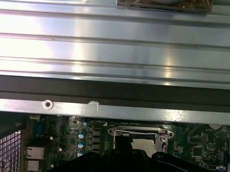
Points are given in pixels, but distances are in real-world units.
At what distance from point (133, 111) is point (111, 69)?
183 mm

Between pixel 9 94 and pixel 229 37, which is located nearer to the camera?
pixel 9 94

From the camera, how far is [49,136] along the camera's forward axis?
0.222m

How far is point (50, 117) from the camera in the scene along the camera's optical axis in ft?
0.733

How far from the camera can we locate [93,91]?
0.235 feet

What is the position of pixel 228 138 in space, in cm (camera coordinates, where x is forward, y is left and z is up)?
(22.7, -18.4, -8.2)

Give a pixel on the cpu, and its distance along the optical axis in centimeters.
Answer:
(143,144), 21.7 centimeters

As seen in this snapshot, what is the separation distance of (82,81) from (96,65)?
0.180m

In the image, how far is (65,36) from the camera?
243 mm

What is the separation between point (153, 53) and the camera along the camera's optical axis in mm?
249

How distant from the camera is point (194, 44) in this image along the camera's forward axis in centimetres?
24.9

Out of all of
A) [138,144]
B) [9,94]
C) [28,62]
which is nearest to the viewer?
[9,94]

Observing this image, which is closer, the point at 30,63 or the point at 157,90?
the point at 157,90

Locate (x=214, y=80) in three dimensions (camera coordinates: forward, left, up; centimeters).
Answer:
(25.1, -17.8, 1.4)

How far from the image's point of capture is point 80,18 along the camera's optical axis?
0.242 metres

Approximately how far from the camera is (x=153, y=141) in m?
0.218

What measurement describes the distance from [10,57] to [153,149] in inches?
10.86

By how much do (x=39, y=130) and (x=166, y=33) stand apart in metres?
0.263
